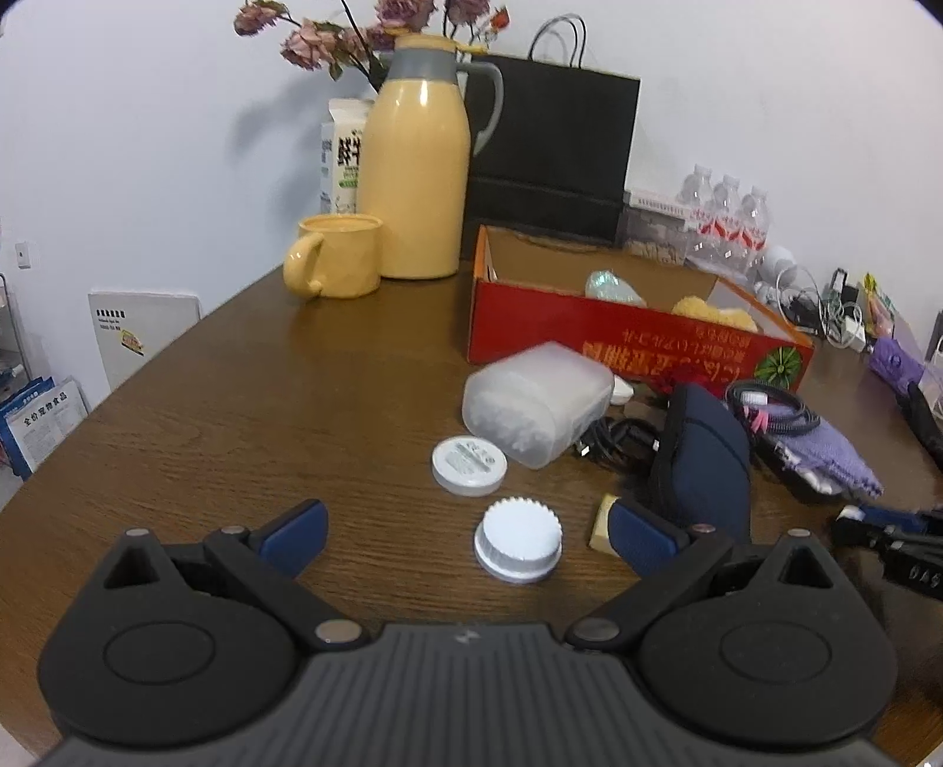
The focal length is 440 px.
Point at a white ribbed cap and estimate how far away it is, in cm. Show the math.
Pixel: (518, 536)
Edges: (474, 540), (561, 540)
Size in the image = 561 − 474 = 87 px
True size ≈ 4.0 cm
Depth = focal length × true size / size in the image = 440 × 4.0 / 87 = 20.2 cm
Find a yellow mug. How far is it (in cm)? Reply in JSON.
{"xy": [332, 259], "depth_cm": 43.0}
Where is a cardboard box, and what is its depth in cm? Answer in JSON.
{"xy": [528, 299], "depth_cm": 32.0}
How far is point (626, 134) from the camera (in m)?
0.534
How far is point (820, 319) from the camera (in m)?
0.651
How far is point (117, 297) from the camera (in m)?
0.841
